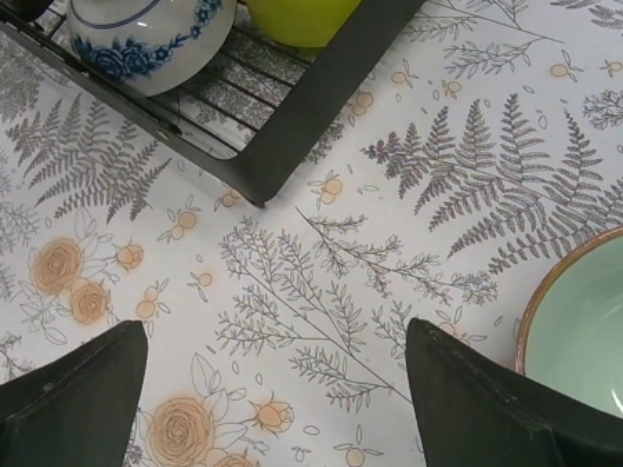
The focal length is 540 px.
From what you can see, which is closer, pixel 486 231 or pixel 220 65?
pixel 486 231

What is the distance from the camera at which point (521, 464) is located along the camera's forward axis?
79mm

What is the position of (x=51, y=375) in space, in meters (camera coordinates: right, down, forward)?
(-0.048, 0.026, 0.097)

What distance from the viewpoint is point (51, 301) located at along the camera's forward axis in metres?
0.34

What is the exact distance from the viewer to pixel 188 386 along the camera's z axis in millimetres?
297

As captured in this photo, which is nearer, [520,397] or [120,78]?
[520,397]

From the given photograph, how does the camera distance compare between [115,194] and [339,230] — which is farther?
[115,194]

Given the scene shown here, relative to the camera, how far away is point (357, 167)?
1.052 ft

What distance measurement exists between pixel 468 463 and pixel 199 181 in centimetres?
27.7

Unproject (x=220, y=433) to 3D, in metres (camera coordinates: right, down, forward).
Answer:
(-0.049, 0.107, 0.283)

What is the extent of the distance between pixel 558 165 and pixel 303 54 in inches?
6.66

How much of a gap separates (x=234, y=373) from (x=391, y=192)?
133mm

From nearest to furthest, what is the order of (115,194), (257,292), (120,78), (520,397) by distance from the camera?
1. (520,397)
2. (257,292)
3. (120,78)
4. (115,194)

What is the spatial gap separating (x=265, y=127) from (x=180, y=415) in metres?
0.16

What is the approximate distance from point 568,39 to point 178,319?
0.27 metres

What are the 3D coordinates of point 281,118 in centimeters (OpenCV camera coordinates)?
(-1.6, -5.7, 27.4)

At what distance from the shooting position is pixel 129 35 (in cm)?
32.0

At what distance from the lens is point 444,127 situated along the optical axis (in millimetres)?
316

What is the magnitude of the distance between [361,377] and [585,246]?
0.12m

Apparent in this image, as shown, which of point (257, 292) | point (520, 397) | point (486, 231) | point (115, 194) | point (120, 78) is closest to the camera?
point (520, 397)

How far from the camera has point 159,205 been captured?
1.143 feet

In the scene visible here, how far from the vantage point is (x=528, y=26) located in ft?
1.07

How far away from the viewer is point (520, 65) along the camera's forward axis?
318mm
